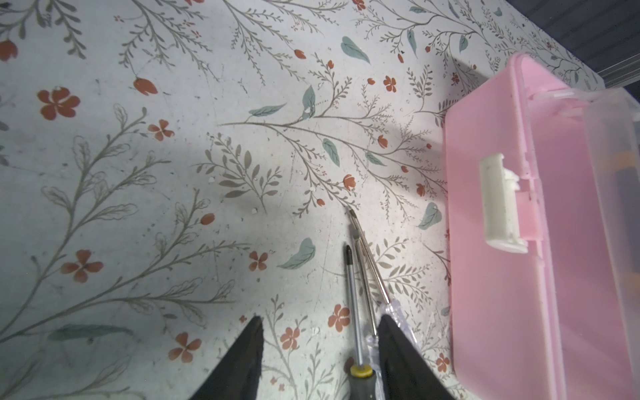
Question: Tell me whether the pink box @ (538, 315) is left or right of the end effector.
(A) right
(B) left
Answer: (A)

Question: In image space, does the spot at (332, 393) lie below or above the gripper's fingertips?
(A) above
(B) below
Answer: (B)

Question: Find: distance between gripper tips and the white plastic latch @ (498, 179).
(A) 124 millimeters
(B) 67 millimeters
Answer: (A)

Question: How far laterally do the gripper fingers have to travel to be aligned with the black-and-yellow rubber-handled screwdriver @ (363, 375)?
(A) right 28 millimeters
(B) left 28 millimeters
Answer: (A)

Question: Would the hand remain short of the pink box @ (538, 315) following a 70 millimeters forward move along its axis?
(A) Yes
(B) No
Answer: (B)

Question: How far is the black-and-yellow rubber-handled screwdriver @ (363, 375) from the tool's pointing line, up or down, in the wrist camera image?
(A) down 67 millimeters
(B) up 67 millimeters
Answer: (A)

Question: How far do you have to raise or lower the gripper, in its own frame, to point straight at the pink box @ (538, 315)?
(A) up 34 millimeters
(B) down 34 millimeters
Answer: (B)

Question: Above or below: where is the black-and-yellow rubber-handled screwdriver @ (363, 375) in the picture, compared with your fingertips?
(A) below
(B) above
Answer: (A)

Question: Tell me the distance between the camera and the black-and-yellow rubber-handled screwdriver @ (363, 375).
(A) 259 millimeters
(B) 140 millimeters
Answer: (B)

